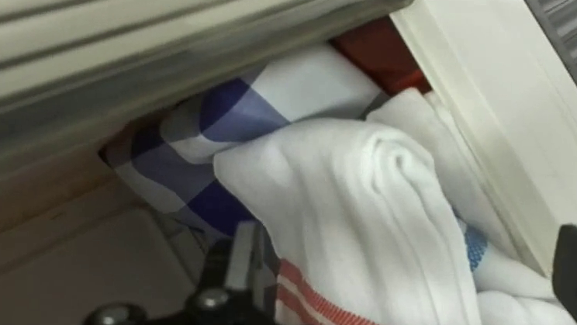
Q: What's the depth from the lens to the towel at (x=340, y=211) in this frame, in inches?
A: 8.1 in
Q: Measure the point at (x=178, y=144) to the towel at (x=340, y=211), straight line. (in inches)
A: 4.6 in
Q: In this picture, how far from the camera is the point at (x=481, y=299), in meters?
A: 0.192 m
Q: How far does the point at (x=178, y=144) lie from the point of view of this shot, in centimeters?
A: 29.2 cm
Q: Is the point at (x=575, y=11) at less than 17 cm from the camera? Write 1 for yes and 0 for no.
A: 0
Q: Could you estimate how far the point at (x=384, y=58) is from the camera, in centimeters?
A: 24.3 cm
